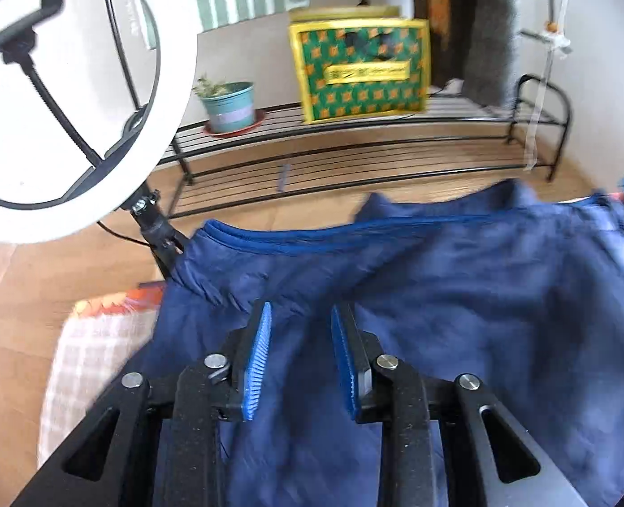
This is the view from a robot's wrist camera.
Given pixel 314,37 and pixel 397,418, return the one farther from the camera.
=> Pixel 314,37, I'd say.
what is distance of pixel 403,465 to the camera
In centimetres, please.
=> Roughly 4.9 centimeters from the viewpoint.
Give an estimate of the distance between pixel 403,465 and pixel 397,418. In centimetres, please.
=> Roughly 1.7 centimeters in a straight line.
What is the true 3D distance from pixel 314,37 to pixel 395,184? In centimetres, please.
=> I get 49.7 centimeters.
Please report the distance between the lens and pixel 395,184. In centimetres, please.
=> The depth is 81.6 centimeters.
How far off is pixel 327,218 from whoever took this picture? In centimetres, please.
=> Close to 75.4 centimeters.
Taking depth into account, what's the distance between pixel 331,89 and pixel 430,171? In centimetres, please.
=> Best guess: 45.8 centimeters.
does pixel 430,171 exceed 150 centimeters in distance from the camera
=> No.
